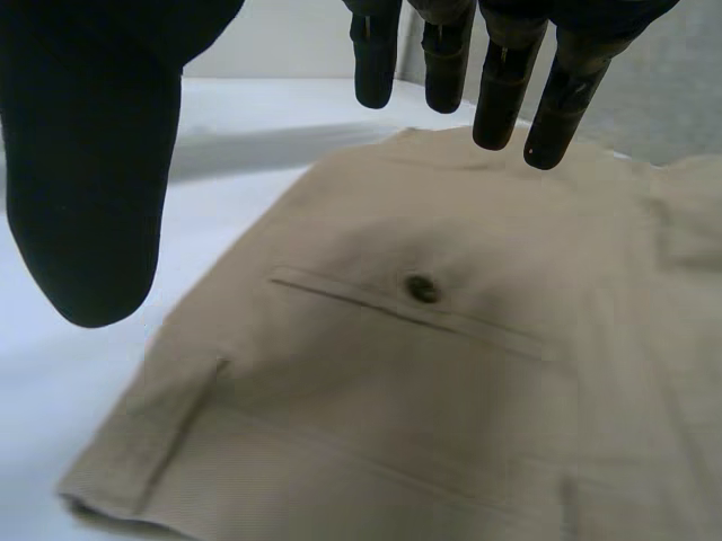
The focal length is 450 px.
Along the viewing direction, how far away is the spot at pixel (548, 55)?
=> roughly 71.4 cm
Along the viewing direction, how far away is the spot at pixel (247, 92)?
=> roughly 59.4 cm
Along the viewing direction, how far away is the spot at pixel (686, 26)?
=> roughly 58.1 cm
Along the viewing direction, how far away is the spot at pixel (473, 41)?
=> roughly 80.7 cm
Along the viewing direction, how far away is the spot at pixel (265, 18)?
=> roughly 65.5 cm
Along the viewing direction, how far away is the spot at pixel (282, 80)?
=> roughly 70.2 cm
